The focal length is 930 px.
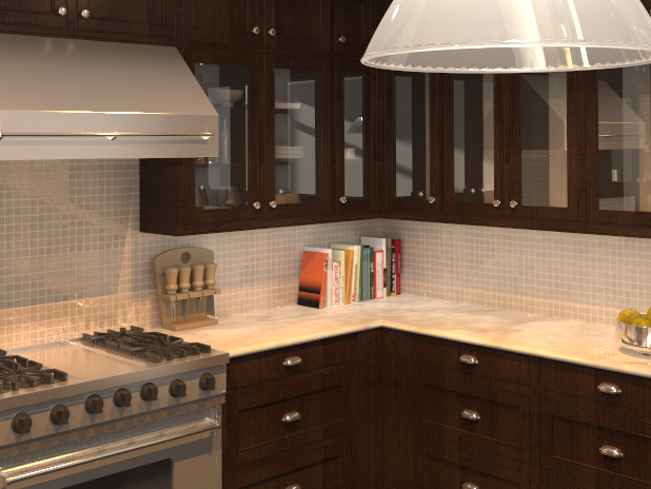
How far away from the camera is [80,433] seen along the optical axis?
131 inches

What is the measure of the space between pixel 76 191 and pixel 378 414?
1682 mm

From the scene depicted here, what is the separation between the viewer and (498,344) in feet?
12.6

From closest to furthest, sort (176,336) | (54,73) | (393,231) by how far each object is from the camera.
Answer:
1. (54,73)
2. (176,336)
3. (393,231)

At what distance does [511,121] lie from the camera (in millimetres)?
4070

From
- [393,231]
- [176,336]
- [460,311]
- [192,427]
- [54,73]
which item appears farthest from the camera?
[393,231]

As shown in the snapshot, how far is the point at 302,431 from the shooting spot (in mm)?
4076

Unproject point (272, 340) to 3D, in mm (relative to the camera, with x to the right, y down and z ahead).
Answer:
(-217, 392, 3921)

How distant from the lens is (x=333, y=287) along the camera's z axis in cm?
470

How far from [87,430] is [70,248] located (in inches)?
35.2

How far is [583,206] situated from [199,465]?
1.85 meters

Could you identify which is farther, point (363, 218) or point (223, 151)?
point (363, 218)

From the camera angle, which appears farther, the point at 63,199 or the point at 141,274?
the point at 141,274

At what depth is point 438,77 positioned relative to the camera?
4357mm

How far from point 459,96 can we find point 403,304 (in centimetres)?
111

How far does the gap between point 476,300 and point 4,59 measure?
254cm

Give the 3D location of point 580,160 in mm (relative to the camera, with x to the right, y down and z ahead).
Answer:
(1065, -347, 3821)

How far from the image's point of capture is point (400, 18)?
2.89 ft

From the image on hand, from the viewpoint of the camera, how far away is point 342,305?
474cm

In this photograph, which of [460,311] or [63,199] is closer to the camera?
[63,199]

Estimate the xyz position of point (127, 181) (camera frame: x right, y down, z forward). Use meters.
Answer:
(-0.86, -0.28, 4.09)

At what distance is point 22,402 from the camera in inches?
124

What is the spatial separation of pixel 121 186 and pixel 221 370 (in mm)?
958
